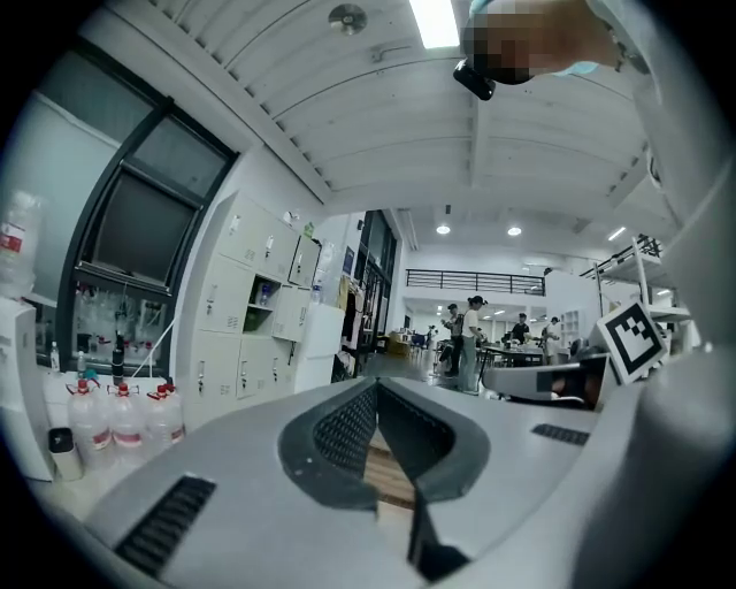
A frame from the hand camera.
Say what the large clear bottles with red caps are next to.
The pale lockers
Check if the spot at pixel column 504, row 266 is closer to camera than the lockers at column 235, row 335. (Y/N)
N
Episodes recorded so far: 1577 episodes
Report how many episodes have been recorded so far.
1577 episodes
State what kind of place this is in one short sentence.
It is a large indoor workspace with a white ceiling and a railed upper level.
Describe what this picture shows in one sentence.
A fisheye view past a grey and black gripper shows a large white room with lockers, big plastic bottles and several people in the background.
